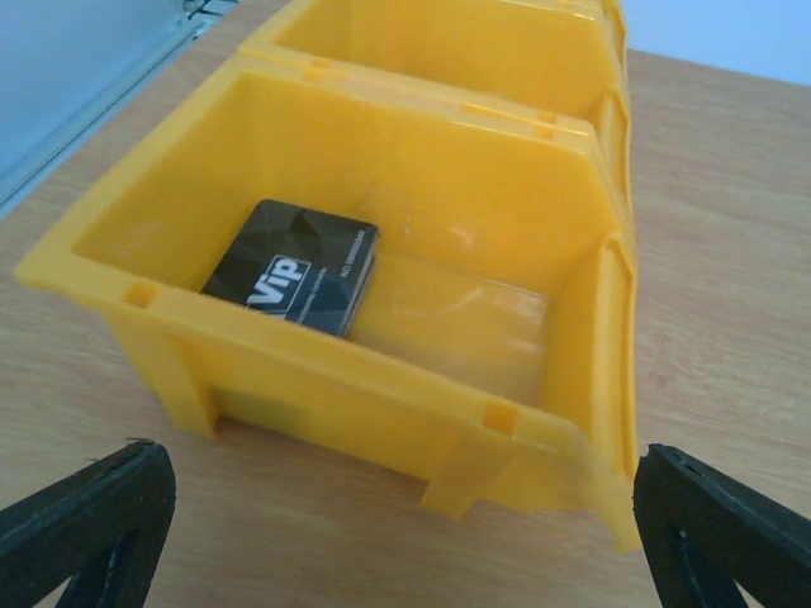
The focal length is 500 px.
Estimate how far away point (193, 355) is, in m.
0.137
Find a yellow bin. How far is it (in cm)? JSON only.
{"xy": [479, 376], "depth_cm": 20.4}
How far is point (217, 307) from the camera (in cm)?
11.9
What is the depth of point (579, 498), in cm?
13.2
